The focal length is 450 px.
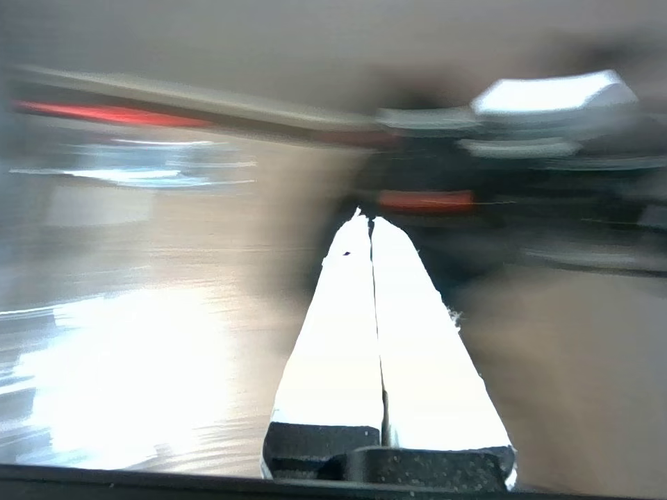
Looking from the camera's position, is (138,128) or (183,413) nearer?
(183,413)

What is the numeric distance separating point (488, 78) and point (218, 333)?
2.023ft

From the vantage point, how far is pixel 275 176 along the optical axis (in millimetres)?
790

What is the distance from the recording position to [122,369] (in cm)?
56.6

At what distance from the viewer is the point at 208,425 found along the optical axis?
1.953 feet

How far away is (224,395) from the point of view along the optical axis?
62.1cm

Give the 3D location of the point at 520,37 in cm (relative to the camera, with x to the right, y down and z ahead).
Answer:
(28.9, -33.0, 70.1)

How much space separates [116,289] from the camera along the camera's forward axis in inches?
23.70

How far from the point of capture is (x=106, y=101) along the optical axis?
68.5 cm

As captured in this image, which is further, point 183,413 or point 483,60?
point 483,60

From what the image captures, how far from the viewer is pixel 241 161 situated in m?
0.779

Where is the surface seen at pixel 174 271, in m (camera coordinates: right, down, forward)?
(-0.233, 0.032, 0.652)

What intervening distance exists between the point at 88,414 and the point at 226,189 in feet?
1.266

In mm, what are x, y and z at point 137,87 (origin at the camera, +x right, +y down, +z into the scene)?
(-302, -250, 685)

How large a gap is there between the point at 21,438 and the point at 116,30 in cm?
51.0

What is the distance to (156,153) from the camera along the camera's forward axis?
71.0cm

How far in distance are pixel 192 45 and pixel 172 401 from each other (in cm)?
48.8

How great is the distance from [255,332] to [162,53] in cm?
42.3

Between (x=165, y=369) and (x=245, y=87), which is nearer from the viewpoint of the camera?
(x=165, y=369)

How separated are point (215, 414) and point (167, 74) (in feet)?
1.639

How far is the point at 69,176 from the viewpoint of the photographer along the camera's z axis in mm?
630
